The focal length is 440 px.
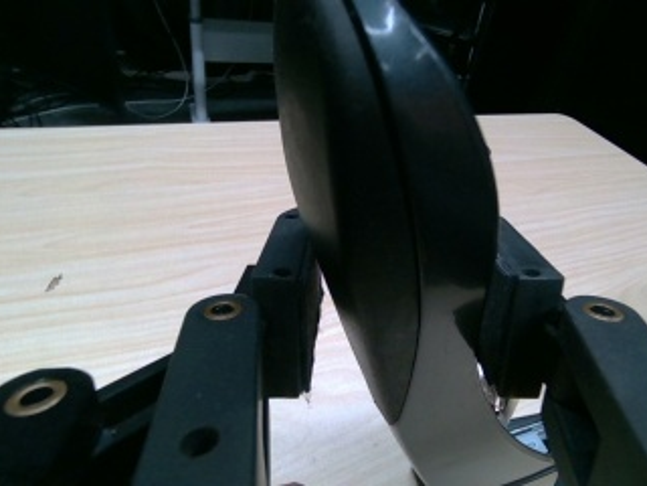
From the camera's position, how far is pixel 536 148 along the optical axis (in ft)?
1.836

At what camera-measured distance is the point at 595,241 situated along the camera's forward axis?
0.415 meters

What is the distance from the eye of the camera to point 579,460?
0.062 metres

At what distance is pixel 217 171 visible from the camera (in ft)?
1.396

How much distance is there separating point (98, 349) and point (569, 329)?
27.0 centimetres

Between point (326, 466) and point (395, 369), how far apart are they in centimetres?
17.7

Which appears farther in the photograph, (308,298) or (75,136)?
(75,136)

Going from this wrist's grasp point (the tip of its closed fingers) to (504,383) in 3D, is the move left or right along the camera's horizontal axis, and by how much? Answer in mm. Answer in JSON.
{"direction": "right", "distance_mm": 17}

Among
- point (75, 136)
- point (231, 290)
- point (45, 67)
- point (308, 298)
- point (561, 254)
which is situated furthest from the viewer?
point (45, 67)

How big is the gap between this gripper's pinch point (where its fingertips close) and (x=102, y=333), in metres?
0.234

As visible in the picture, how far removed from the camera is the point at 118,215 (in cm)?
36.3

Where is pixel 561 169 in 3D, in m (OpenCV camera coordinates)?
(0.297, -0.092, 0.525)

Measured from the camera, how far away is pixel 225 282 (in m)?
0.321

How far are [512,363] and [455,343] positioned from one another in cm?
1.4

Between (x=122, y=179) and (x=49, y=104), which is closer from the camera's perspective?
(x=122, y=179)

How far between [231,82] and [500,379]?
2100mm

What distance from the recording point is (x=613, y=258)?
0.400m

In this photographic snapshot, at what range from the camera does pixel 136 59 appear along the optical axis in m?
1.864

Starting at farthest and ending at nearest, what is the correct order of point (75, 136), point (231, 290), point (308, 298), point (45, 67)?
point (45, 67), point (75, 136), point (231, 290), point (308, 298)

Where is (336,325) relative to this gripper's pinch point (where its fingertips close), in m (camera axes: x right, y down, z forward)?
(-0.009, 0.054, 0.192)

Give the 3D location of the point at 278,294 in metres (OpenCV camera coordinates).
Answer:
(-0.008, 0.009, 0.078)

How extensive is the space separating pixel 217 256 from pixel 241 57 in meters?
1.499

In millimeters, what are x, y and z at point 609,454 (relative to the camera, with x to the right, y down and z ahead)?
(37, 28, 54)

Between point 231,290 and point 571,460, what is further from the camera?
point 231,290

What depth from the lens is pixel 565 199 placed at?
0.470m

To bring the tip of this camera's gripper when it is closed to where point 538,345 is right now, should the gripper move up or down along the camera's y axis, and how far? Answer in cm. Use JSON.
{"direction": "down", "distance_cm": 1.7}

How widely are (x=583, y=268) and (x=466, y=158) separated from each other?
39.1 centimetres
